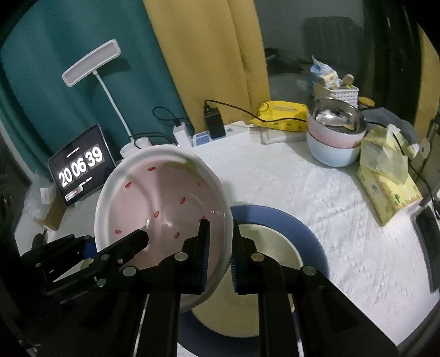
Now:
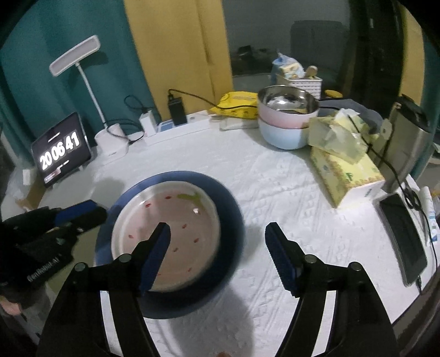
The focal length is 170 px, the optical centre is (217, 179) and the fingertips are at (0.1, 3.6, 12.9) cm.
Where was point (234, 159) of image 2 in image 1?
[284, 178]
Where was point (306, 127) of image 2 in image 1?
[356, 146]
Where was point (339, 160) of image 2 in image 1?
[387, 181]
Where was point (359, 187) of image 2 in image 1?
[404, 207]
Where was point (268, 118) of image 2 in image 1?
[320, 136]
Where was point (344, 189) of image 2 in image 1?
[393, 211]
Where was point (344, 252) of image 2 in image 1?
[389, 268]
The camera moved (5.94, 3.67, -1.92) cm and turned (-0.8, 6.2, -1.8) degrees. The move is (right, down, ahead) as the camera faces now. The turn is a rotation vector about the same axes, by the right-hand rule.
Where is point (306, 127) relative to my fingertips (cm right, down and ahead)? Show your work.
Same point in image 1: (356, 146)
Lens distortion: too large to triangulate
Estimated depth ≈ 24.9 cm
Right of the camera ≈ 15.0 cm
Down from the camera ≈ -8.8 cm
Offset = (right, down, depth) - fingertips = (15.0, -8.8, 24.9) - (0.1, 3.6, 12.9) = (14.9, -12.4, 12.0) cm
Between the fingers? no
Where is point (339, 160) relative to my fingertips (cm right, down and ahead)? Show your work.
Same point in image 1: (387, 181)
Lens distortion: too large to triangulate
Estimated depth ≈ 20.6 cm
Right of the camera ≈ 18.3 cm
Down from the camera ≈ -2.8 cm
Offset = (right, down, depth) - fingertips = (18.3, -2.8, 20.6) - (0.1, 3.6, 12.9) = (18.2, -6.4, 7.7) cm
Between the fingers? no
